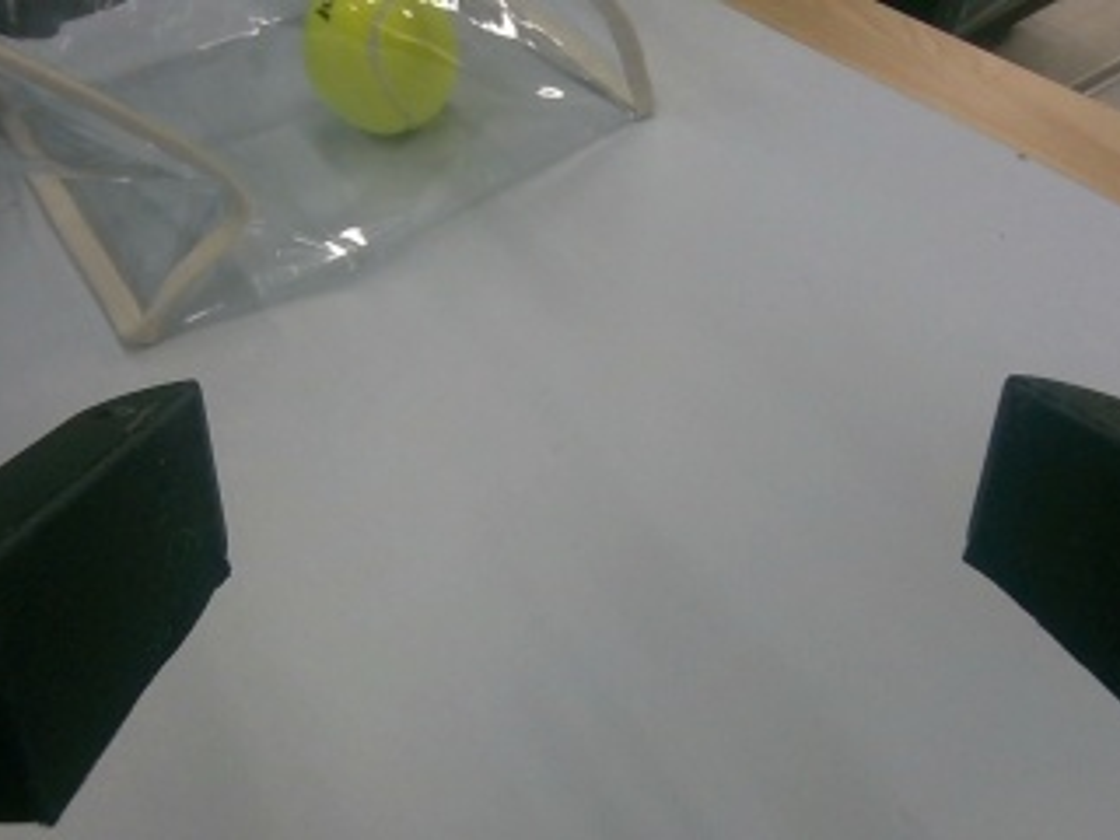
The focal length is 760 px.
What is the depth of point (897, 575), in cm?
21.8
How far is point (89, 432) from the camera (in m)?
0.076
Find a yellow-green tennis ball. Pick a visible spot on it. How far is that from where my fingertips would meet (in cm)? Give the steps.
Where the fingertips would meet: pixel (601, 463), depth: about 11.2 cm
Yellow-green tennis ball: pixel (379, 43), depth: about 31.6 cm
Forward = object depth - fingertip depth = 31.6 - 11.2 = 20.4 cm
Right of the fingertips: about -7.6 cm
Down from the fingertips: about -16.3 cm
Total distance = sqrt(forward^2 + right^2 + down^2) = sqrt(20.4^2 + (-7.6)^2 + (-16.3)^2) = 27.2 cm
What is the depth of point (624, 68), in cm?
34.5
